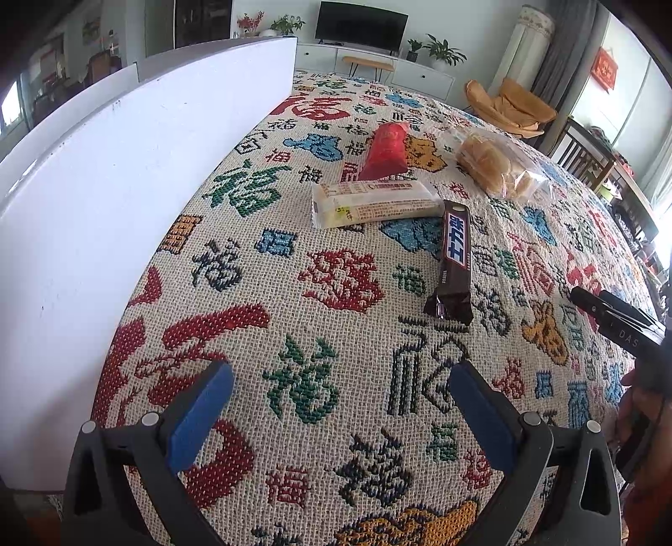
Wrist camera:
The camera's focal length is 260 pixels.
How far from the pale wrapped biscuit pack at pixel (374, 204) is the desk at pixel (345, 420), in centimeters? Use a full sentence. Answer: In the real scene, the desk at pixel (345, 420) and the pale wrapped biscuit pack at pixel (374, 204) are separated by 13.4 cm, point to point.
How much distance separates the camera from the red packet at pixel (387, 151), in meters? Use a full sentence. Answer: The red packet at pixel (387, 151) sits 0.191 m from the camera.
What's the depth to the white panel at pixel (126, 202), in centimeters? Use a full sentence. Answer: From the viewpoint of this photo, the white panel at pixel (126, 202) is 9.7 cm away.
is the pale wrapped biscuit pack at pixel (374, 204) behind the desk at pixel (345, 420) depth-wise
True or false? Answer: True.
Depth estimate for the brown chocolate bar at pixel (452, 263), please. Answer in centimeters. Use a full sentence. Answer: The brown chocolate bar at pixel (452, 263) lies at roughly 14.8 cm from the camera.
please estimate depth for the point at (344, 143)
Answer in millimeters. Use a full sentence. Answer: In camera coordinates, the point at (344, 143) has a depth of 240 mm.
